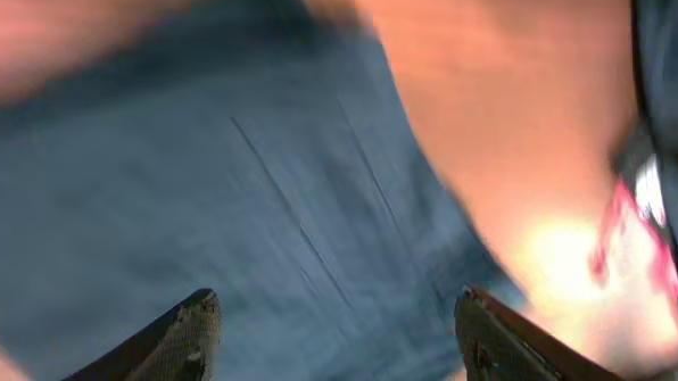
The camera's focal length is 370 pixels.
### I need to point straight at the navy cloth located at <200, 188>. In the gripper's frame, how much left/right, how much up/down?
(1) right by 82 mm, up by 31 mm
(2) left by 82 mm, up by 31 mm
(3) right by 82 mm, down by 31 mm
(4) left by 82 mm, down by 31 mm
(4)

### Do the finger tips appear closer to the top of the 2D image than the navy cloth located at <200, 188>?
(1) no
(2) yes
(1)

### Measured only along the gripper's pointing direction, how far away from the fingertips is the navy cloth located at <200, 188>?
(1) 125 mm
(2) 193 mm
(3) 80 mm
(1)

